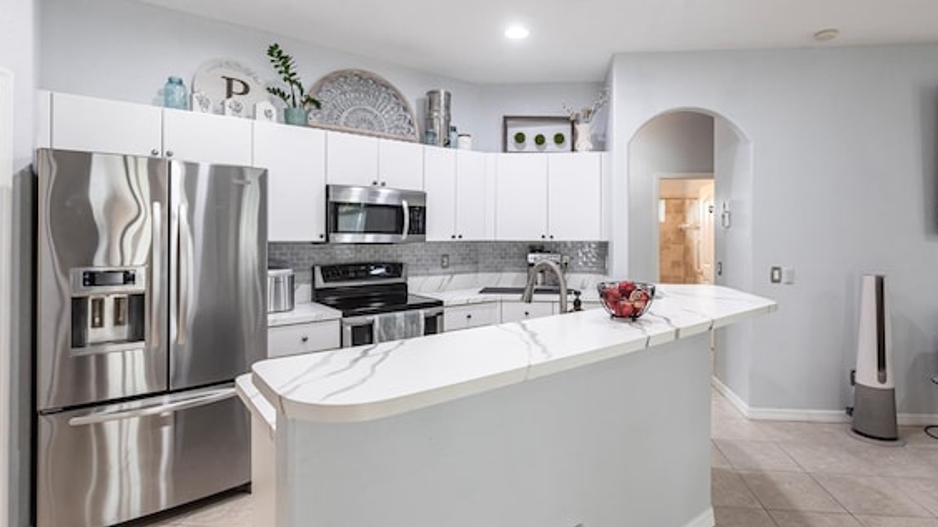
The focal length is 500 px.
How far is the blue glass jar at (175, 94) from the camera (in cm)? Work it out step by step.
Endpoints: (174, 75), (174, 109)
Actual size ≈ 19.6 cm
Size in pixels = 109 − 75 = 34 px
Distance = focal length × actual size ÷ size in pixels = 500 × 19.6 ÷ 34 = 288.2 cm
